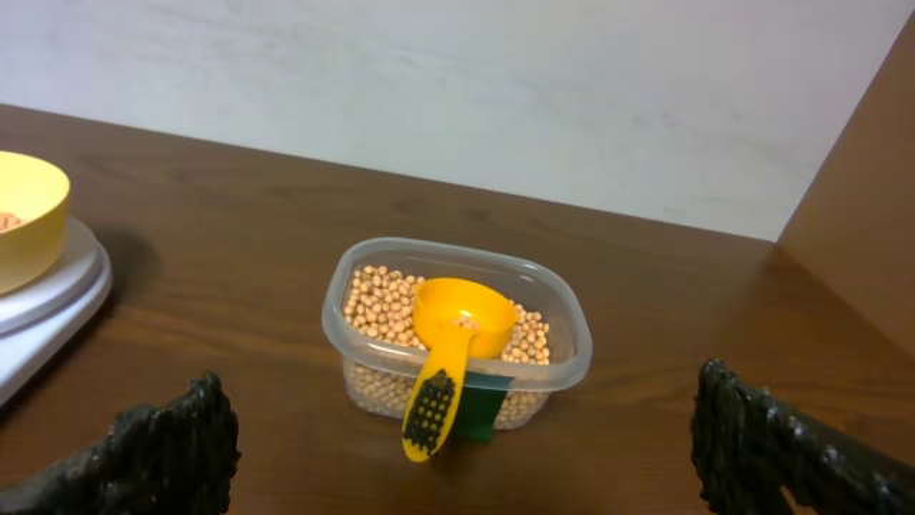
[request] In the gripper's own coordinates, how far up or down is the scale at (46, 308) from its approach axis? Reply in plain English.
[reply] Move 2.6 inches down.
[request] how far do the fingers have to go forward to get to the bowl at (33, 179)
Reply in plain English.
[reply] Still 8.3 inches.
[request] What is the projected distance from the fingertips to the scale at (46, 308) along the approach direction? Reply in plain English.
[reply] About 6.1 inches.
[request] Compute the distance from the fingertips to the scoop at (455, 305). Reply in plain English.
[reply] About 8.4 inches from the scoop at (455, 305).
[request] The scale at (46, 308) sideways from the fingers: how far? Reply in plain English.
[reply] About 9.3 inches to the left, I think.
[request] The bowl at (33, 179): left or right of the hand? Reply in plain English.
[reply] Left, no doubt.
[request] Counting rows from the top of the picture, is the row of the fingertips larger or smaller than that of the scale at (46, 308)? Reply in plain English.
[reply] The row number is larger for the fingertips.
